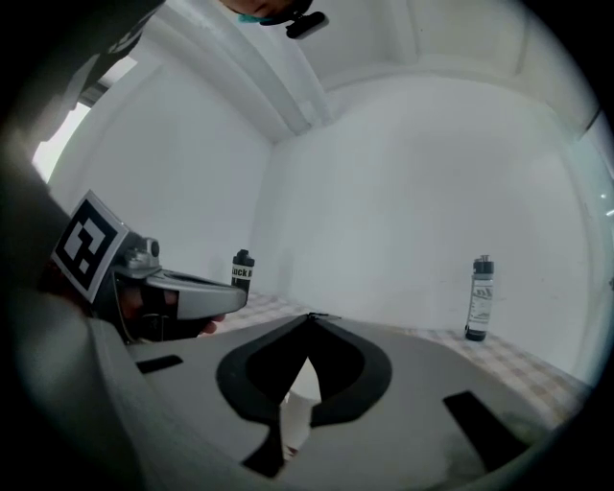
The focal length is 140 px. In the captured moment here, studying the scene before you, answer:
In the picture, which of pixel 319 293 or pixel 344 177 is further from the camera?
pixel 344 177

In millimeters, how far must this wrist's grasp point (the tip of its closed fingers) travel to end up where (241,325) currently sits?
343

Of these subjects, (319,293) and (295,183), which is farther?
(295,183)

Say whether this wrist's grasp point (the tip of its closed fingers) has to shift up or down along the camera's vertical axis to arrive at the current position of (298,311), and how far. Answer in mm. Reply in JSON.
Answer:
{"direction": "down", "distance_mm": 226}

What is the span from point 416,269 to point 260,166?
43.50 inches

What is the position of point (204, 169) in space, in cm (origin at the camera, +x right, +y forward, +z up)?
(-54.6, 62.2, 38.3)

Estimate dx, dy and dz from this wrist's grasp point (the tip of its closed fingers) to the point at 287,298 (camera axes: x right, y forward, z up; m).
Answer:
(-0.094, 0.569, -0.228)

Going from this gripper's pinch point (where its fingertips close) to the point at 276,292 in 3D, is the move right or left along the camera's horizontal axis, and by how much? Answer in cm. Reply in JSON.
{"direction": "left", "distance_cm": 15.4}

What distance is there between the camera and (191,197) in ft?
1.905

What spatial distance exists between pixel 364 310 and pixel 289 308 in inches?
11.73

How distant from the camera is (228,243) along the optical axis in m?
0.778

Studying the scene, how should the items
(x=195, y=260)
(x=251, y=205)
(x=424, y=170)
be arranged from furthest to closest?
(x=251, y=205), (x=195, y=260), (x=424, y=170)

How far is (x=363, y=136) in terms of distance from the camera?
2.192 feet

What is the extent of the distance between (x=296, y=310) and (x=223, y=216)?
0.635 metres

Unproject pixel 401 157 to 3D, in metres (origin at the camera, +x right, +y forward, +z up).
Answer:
(0.437, 0.549, 0.392)

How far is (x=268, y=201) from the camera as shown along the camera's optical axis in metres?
0.898

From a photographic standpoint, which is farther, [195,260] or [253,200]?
[253,200]

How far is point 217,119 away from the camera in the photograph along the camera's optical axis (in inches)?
24.43

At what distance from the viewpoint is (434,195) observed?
45.6 centimetres

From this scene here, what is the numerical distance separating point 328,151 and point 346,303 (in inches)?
31.40

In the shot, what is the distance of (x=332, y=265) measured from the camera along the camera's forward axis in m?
0.605

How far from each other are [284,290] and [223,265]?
0.387m

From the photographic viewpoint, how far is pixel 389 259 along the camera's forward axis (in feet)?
1.646

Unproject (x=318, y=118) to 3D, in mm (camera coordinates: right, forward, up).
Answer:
(77, 821, 855)

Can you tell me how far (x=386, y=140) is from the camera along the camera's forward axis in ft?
1.970

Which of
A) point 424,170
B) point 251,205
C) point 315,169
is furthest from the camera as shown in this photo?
point 251,205

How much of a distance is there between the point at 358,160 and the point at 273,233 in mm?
599
